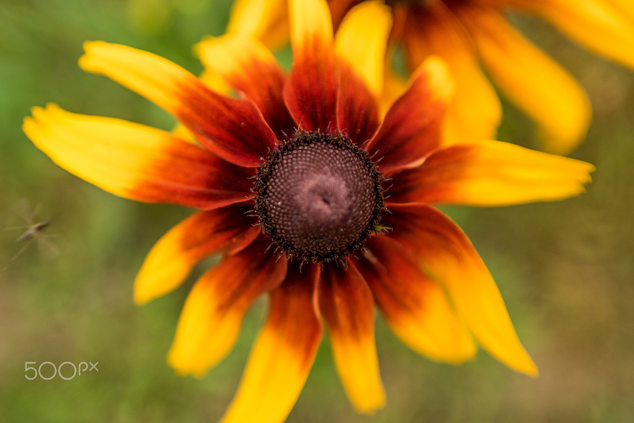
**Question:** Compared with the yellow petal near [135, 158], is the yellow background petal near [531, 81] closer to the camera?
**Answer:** Nope.

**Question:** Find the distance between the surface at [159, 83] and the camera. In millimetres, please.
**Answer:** 104 mm.

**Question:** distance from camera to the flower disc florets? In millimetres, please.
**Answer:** 95 mm.

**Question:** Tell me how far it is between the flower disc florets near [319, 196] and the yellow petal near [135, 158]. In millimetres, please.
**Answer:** 28 mm.

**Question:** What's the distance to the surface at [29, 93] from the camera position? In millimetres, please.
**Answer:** 181 mm.

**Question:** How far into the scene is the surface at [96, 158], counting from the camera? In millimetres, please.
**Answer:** 102 mm.

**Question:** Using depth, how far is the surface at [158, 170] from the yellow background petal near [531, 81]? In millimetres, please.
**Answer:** 64 mm.

